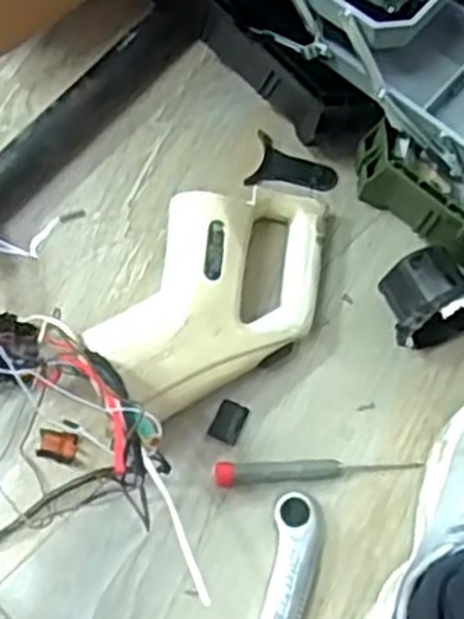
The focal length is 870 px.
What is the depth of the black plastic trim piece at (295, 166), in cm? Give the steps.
Endpoints: (261, 160), (338, 182)
Actual size ≈ 7.3 cm
Size in pixels = √((338 - 261)² + (182 - 160)²) = 80 px
Depth = focal length × actual size / size in pixels = 870 × 7.3 / 80 = 79.4 cm
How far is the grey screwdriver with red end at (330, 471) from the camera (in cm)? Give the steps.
Endpoints: (213, 470), (423, 466)
Actual size ≈ 17.0 cm
Size in pixels = √((423 - 213)² + (470 - 466)²) = 210 px
Depth = focal length × actual size / size in pixels = 870 × 17.0 / 210 = 70.4 cm
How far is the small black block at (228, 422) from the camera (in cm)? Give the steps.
Endpoints: (238, 402), (219, 441)
Actual size ≈ 3.6 cm
Size in pixels = √((238 - 219)² + (441 - 402)²) = 43 px
Depth = focal length × actual size / size in pixels = 870 × 3.6 / 43 = 72.8 cm
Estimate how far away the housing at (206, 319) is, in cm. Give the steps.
Endpoints: (306, 195), (159, 419)
Actual size ≈ 22.0 cm
Size in pixels = √((306 - 159)² + (419 - 195)²) = 268 px
Depth = focal length × actual size / size in pixels = 870 × 22.0 / 268 = 71.4 cm
